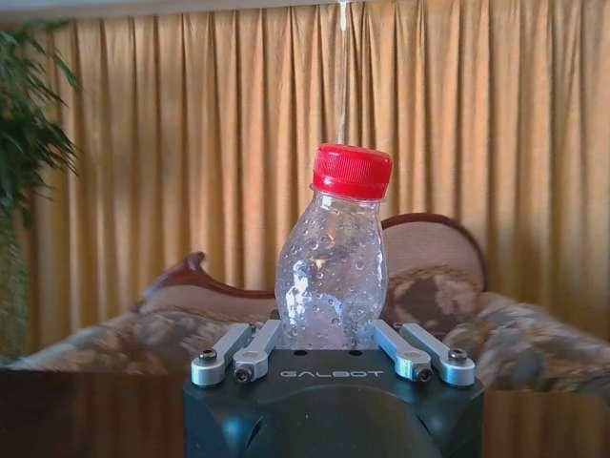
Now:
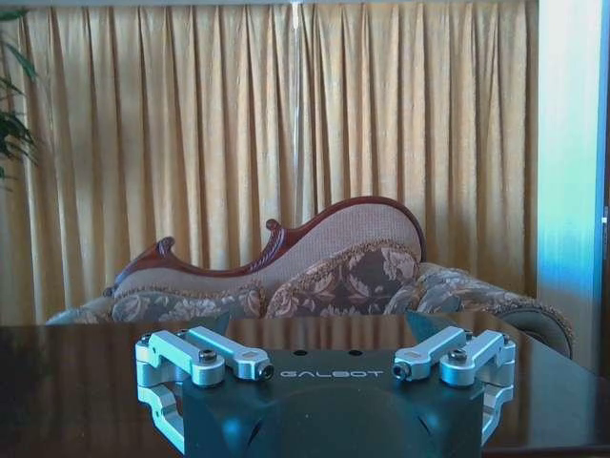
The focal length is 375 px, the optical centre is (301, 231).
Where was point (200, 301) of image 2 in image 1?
[227, 324]
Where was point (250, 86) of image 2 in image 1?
[292, 92]
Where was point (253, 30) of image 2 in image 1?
[297, 32]
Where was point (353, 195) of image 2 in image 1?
[402, 211]
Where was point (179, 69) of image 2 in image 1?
[220, 75]
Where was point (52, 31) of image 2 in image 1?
[100, 43]
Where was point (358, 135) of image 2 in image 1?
[410, 143]
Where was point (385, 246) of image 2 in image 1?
[439, 273]
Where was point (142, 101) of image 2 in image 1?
[182, 109]
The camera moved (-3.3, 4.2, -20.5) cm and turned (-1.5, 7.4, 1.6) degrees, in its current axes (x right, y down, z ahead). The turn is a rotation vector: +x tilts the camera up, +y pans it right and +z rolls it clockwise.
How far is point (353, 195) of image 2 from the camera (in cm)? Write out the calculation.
Same point in image 1: (402, 211)
Lens distortion: small
Without the rotation = (402, 211) rotated by (1.5, -7.4, -1.6) degrees = (351, 200)
Shift in y = 200 - 195 = 5 px, too small to triangulate
Depth: about 256.4 cm
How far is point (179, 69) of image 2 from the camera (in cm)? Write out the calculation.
Same point in image 1: (220, 75)
Lens distortion: small
Without the rotation = (220, 75) rotated by (1.5, -7.4, -1.6) degrees = (162, 60)
Shift in x = 162 - 179 = -17 px
Pixels from centre = 162 - 301 = -139 px
Depth = (focal length * move right - pixels from centre * move ahead) / shift = (375 * (-3.3) - (-139) * (-20.5)) / (-17) = (-1237.5 - 2849.5) / (-17) = -4087 / (-17) = 240.4 cm
